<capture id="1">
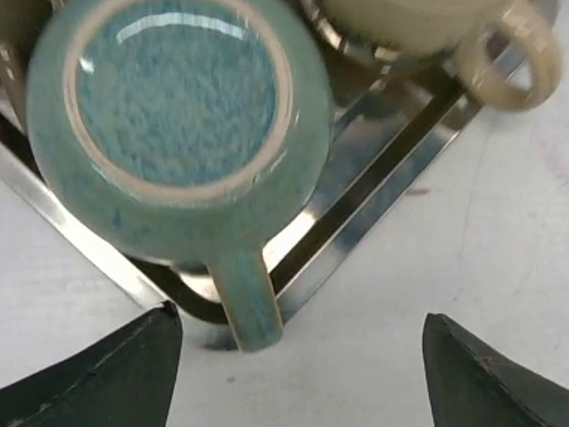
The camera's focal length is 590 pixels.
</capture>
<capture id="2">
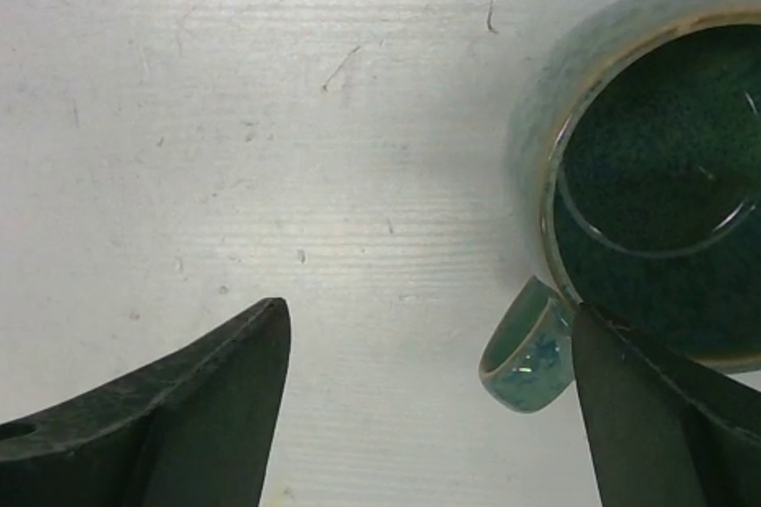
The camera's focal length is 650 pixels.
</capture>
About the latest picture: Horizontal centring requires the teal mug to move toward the left.
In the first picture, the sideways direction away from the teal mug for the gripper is right.
